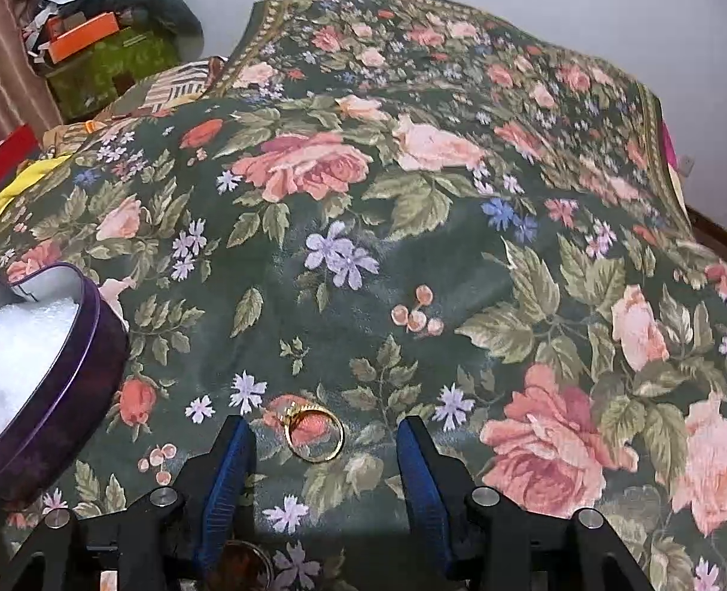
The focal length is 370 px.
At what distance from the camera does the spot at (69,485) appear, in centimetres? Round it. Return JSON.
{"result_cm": 9}
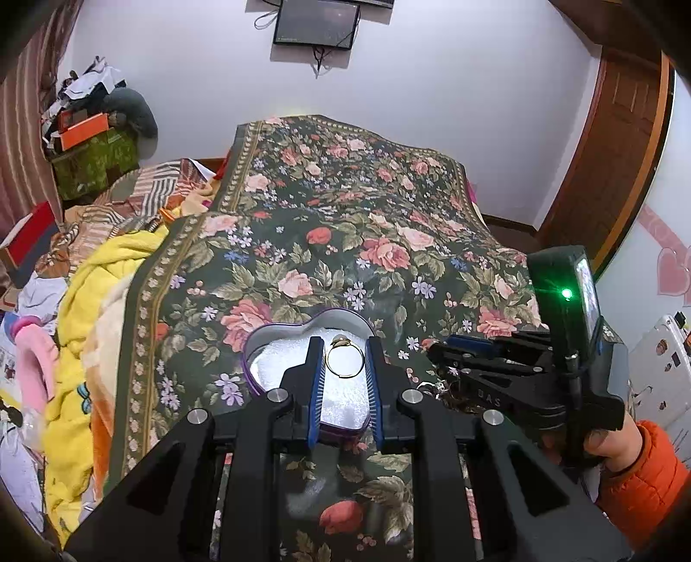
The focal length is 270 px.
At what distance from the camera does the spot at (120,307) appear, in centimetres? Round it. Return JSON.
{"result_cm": 21}
